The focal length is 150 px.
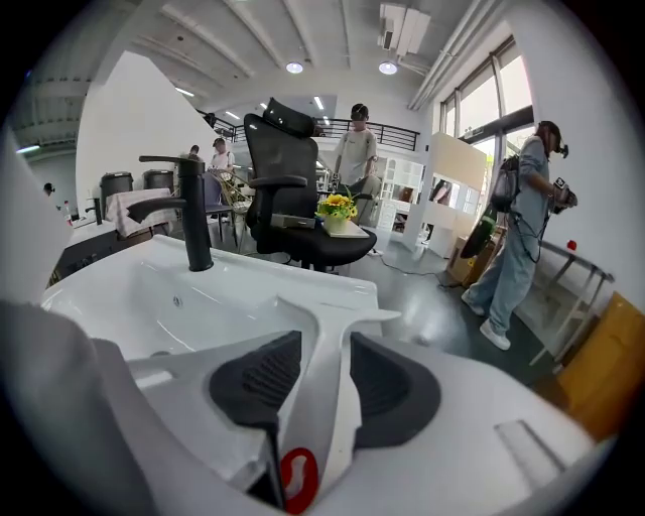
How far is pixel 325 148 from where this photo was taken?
15.674ft

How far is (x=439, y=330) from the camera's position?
809mm

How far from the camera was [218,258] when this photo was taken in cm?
26.8

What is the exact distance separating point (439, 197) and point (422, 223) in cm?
80.7

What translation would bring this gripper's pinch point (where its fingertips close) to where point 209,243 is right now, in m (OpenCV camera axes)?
(-0.198, -0.077, 0.125)

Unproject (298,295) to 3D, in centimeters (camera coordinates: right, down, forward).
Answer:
(-3.7, 5.5, 21.2)

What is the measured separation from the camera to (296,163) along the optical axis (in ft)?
2.617

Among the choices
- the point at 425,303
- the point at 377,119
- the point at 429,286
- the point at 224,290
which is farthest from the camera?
the point at 377,119

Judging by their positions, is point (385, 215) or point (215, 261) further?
point (385, 215)

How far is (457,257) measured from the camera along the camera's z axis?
1.527 m

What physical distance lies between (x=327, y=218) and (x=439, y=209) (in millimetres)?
2286

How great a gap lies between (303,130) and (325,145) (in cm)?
512.5

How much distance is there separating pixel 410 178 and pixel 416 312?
3.893 m

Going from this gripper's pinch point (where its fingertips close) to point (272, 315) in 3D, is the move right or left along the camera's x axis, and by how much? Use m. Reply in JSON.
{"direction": "left", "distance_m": 0.056}

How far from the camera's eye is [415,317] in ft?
3.069

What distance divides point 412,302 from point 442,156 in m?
2.202

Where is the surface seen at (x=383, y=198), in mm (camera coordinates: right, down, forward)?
(1560, -1570, 3742)

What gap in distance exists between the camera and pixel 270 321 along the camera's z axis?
16.3 centimetres

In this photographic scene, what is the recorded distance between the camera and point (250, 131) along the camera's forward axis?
562 mm

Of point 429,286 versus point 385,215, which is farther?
point 385,215

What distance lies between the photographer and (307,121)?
747mm

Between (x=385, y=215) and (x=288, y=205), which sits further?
(x=385, y=215)

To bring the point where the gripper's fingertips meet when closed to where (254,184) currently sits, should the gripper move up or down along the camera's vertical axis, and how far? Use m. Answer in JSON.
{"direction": "up", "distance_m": 0.292}

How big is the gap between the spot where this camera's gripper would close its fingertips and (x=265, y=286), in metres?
0.142

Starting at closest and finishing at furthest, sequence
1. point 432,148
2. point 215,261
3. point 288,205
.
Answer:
point 215,261 → point 288,205 → point 432,148

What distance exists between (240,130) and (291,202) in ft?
24.611

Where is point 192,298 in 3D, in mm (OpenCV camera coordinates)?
(-187, 59, 172)
